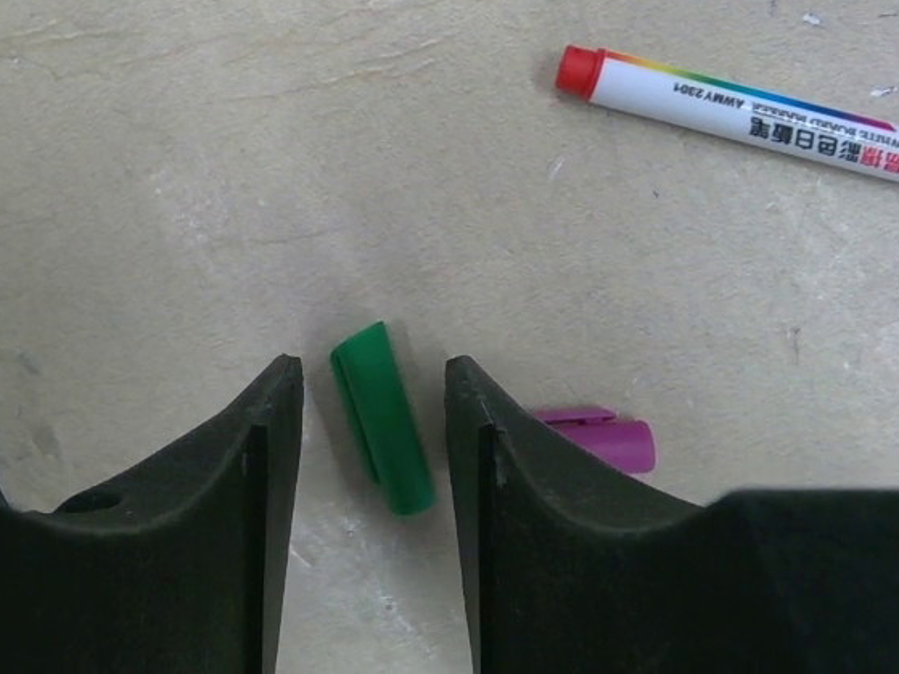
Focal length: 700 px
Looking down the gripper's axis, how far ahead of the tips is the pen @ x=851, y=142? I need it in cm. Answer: 2.4 centimetres
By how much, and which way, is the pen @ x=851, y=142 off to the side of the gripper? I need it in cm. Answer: right: 9.2 centimetres
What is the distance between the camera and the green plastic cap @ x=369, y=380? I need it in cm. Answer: 14.8 centimetres
